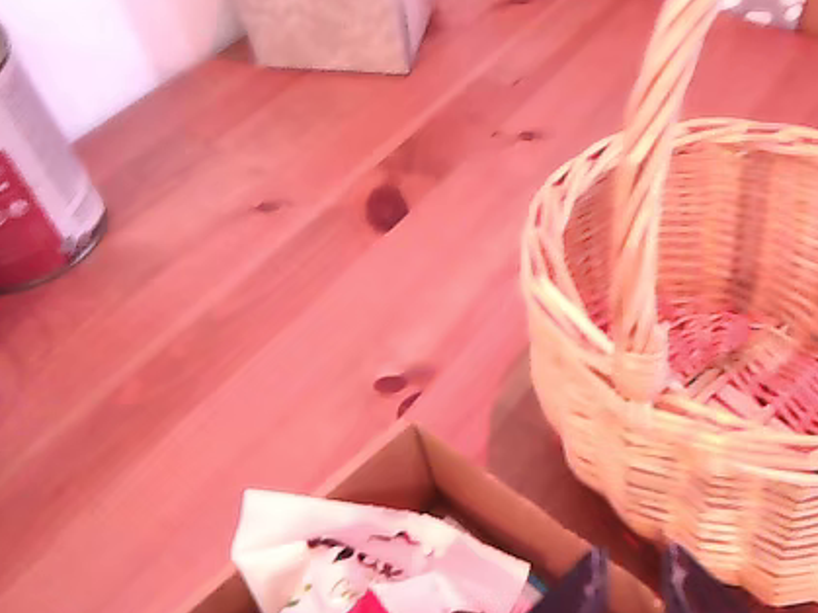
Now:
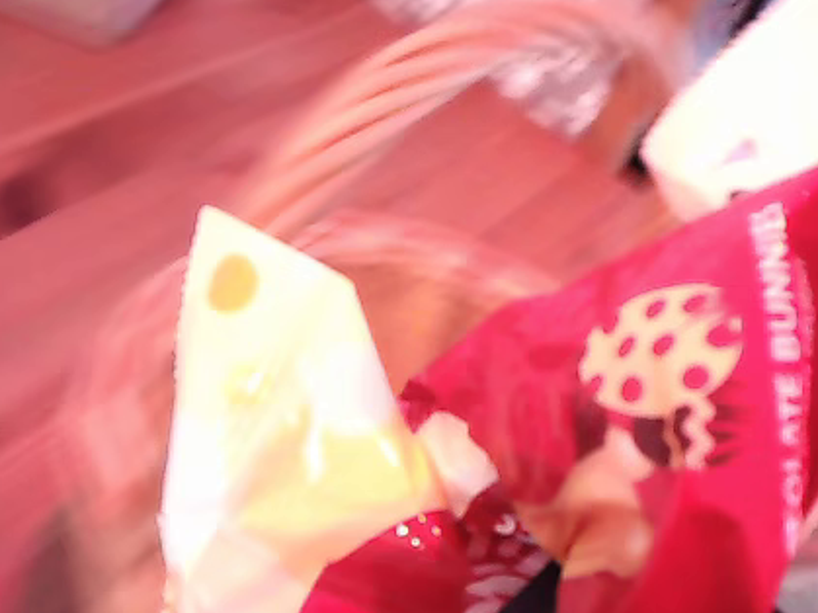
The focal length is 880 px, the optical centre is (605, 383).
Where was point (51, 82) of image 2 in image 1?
[375, 118]
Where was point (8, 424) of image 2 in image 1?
[439, 364]
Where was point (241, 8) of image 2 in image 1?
[485, 15]
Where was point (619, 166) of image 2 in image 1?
out of view
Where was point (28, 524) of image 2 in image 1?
[477, 427]
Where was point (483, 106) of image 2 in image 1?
hidden
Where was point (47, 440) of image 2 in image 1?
[468, 368]
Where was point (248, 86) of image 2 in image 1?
[513, 74]
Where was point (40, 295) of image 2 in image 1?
[425, 271]
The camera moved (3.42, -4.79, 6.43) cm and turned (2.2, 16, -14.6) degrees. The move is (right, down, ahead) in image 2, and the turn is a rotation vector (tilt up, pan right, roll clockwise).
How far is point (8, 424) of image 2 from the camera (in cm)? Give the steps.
Same point in image 1: (439, 364)
Lens distortion: small
With the camera's turn undone = (439, 364) rotated by (-2.2, -16, 14.6) degrees = (173, 319)
Shift in x = 173 - 8 = 165 px
Pixels from centre = 173 - 605 = -432 px
Depth = (focal length × move right - pixels from centre × move ahead) / shift = (880 × 3.42 - (-432) × 6.43) / 165 = (3009.6 - (-2777.76)) / 165 = 5787.36 / 165 = 35.1 cm
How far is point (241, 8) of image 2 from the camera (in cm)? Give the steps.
Same point in image 1: (485, 15)
Lens distortion: small
With the camera's turn undone = (485, 15) rotated by (-2.2, -16, 14.6) degrees = (326, -20)
Shift in x = 326 - 241 = 85 px
Pixels from centre = 326 - 605 = -279 px
Depth = (focal length × move right - pixels from centre × move ahead) / shift = (880 × 3.42 - (-279) × 6.43) / 85 = (3009.6 - (-1793.97)) / 85 = 4803.57 / 85 = 56.5 cm
